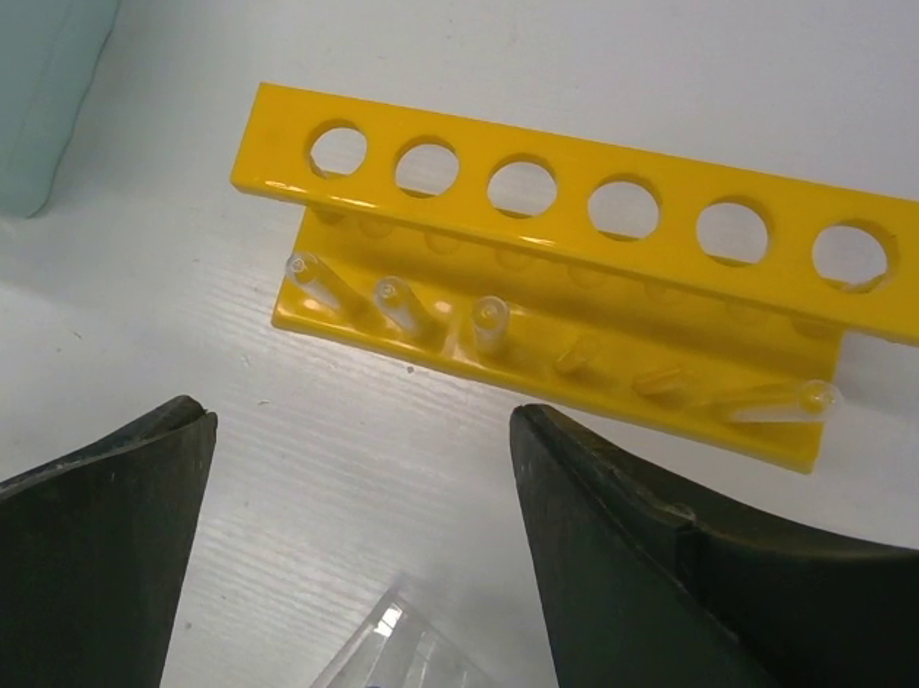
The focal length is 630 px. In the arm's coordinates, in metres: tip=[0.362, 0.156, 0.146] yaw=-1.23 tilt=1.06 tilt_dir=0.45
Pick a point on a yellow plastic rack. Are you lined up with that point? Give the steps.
Yellow plastic rack: pixel (672, 338)
Where the gripper would land if lowered straight down: (423, 428)
Offset right in the picture: about 0.104 m
Offset up in the picture: about 0.036 m
Picture right, in the arm's axes = (cos(yaw), sin(yaw)) = (cos(-1.23), sin(-1.23)) = (0.334, -0.942)
Picture up, in the arm's axes = (-sin(yaw), cos(yaw)) = (0.942, 0.334)
Move = offset right * picture right + offset up * picture up = 0.104 * (0.334, -0.942) + 0.036 * (0.942, 0.334) = (0.069, -0.086) m
New position = tip + move = (0.362, 0.156) + (0.069, -0.086) = (0.431, 0.070) m
Length of the move = sqrt(0.069^2 + (-0.086)^2) = 0.110 m
Lined up (within 0.02 m)? 0.110 >= 0.02, so no
